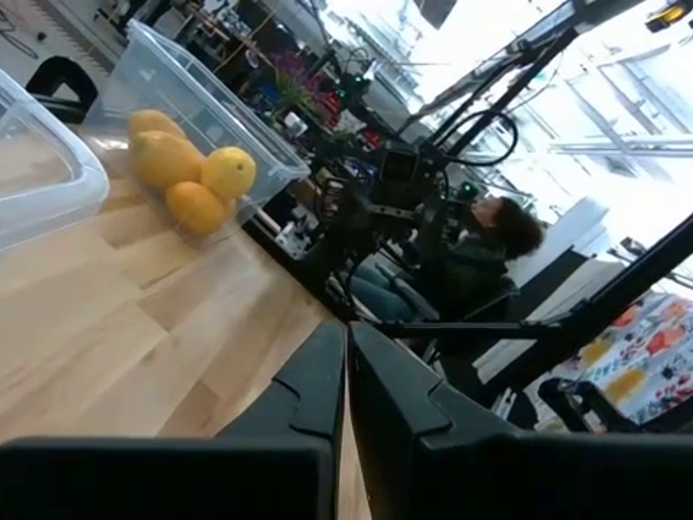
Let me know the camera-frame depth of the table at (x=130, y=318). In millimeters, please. 357 millimeters
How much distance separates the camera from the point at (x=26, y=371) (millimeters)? 249 millimeters
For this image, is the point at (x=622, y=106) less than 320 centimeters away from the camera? Nope
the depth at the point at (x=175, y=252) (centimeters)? 50.2 centimeters
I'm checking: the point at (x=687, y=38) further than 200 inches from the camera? Nope
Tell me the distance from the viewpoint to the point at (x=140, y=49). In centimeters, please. 49.1 centimeters
